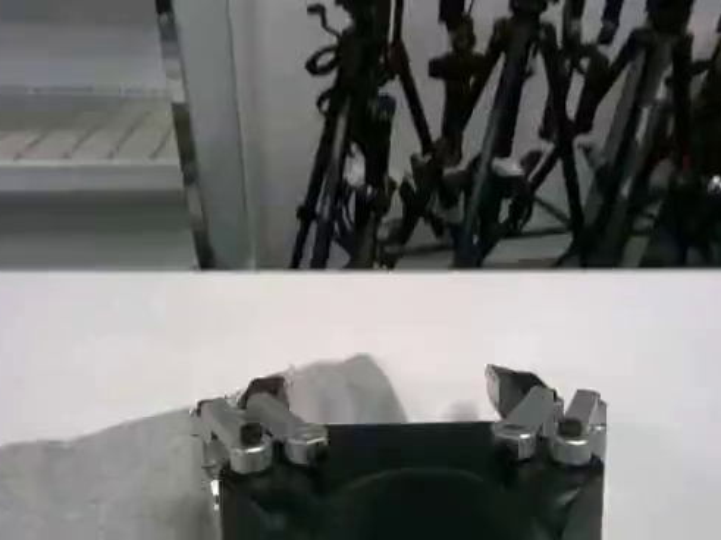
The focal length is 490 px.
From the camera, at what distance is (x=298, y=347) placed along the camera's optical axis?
0.274 metres

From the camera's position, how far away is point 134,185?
26.20 inches

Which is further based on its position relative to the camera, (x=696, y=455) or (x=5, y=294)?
(x=5, y=294)

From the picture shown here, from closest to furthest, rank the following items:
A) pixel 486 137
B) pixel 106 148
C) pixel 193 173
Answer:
pixel 193 173 < pixel 106 148 < pixel 486 137

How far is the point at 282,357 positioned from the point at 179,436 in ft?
0.217

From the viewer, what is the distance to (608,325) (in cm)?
29.7

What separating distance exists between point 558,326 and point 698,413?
0.085 metres

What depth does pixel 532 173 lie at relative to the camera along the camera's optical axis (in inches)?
39.24

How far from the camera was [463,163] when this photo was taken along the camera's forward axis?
86.3 centimetres

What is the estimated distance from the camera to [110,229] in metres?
1.006

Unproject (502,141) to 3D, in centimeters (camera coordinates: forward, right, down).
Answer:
(89.7, 26.6, -23.9)

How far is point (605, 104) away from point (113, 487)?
112.6 centimetres

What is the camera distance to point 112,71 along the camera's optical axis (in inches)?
37.17

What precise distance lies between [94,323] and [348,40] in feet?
2.042

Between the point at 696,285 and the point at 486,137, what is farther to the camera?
the point at 486,137

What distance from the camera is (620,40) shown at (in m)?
0.956

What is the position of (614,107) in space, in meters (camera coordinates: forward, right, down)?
(1.006, 0.539, -0.343)

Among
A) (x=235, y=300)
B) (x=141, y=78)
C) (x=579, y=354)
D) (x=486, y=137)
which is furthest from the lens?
(x=141, y=78)

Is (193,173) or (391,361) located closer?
(391,361)

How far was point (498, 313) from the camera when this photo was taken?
30.5cm

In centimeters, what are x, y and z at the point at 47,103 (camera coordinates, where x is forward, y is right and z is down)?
(88.7, -55.3, -29.5)

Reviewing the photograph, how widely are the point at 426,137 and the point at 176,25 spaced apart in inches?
18.67

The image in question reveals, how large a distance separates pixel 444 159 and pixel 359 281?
0.561 m
